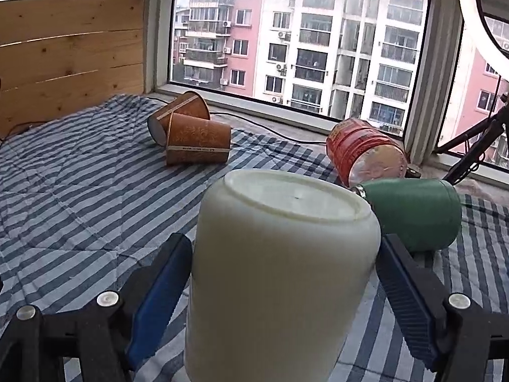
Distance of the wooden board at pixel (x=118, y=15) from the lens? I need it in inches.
24.7 inches or so.
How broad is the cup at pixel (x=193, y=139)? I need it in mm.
Probably around 85 millimeters.
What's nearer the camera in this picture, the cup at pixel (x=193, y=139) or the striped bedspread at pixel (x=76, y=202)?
It's the striped bedspread.
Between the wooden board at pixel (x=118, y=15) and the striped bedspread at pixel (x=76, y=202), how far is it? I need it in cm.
54.7 centimeters or so.
